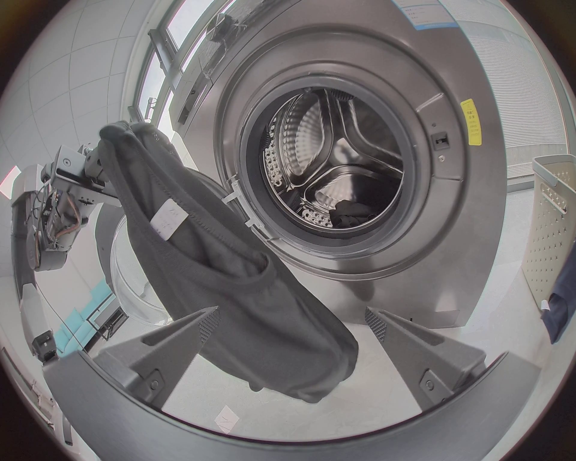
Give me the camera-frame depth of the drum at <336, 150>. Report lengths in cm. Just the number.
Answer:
44.8
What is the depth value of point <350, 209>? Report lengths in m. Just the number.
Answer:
0.372
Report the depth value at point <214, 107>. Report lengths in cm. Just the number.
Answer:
24.5
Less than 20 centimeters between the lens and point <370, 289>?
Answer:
No.
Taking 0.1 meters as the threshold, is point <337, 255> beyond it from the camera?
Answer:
Yes.
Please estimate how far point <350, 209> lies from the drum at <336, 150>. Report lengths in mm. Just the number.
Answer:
215
